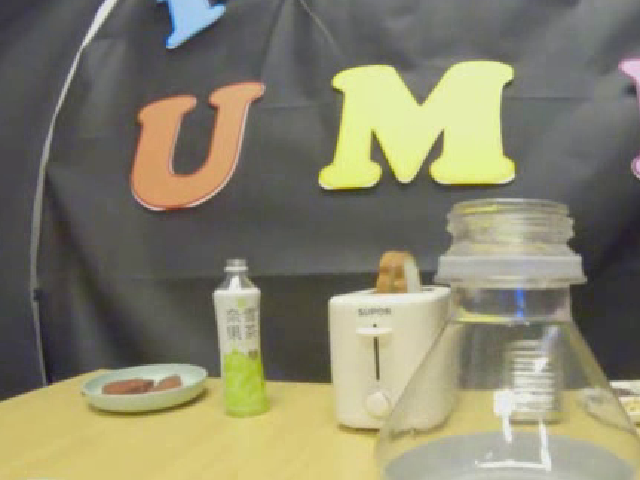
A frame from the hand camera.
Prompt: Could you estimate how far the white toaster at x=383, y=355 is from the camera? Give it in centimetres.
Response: 46.8 centimetres

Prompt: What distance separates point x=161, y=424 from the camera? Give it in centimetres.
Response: 54.3 centimetres

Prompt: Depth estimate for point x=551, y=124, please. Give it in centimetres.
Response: 76.0 centimetres

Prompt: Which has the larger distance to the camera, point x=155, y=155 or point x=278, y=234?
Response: point x=155, y=155

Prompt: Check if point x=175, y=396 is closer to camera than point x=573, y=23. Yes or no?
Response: yes

